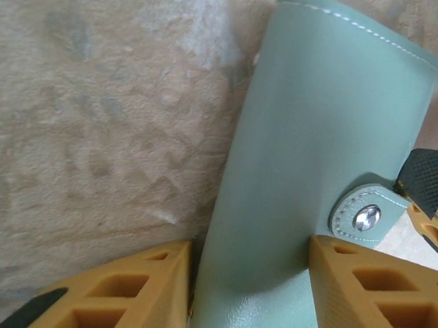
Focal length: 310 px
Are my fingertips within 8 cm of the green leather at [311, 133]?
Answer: Yes.
